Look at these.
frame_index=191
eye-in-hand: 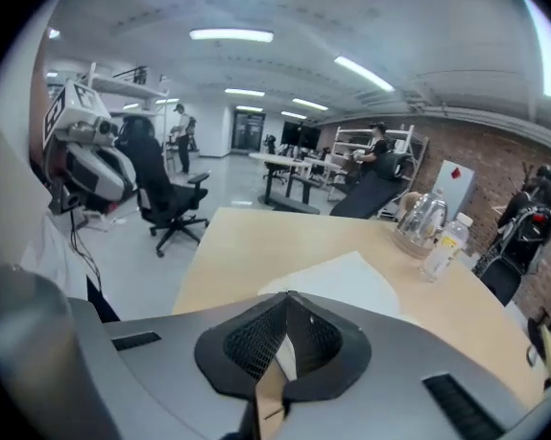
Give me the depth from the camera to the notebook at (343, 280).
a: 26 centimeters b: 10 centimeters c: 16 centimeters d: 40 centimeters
a
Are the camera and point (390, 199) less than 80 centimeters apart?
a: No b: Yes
b
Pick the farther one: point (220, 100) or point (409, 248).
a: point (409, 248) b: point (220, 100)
b
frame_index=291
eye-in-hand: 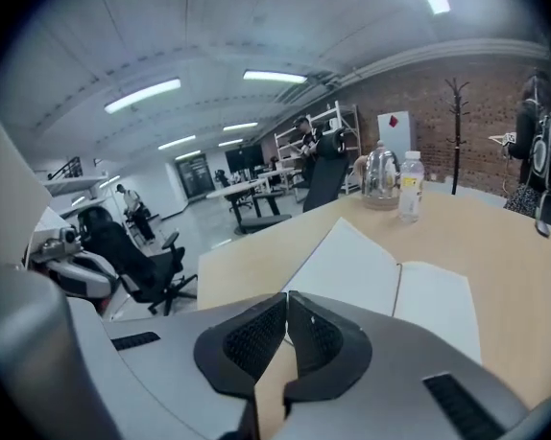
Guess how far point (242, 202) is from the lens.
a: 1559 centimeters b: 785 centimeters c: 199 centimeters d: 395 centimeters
d
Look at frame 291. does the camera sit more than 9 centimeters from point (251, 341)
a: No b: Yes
a
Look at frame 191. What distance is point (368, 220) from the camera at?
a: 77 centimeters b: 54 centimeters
b
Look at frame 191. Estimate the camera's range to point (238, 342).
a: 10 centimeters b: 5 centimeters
b
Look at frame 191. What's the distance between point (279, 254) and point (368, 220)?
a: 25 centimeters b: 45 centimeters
b
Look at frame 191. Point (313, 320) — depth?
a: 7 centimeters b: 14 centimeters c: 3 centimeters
a
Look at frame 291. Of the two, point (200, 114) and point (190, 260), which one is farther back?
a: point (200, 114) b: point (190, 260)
a
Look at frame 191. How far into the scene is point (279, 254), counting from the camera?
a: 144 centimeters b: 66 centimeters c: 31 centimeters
c
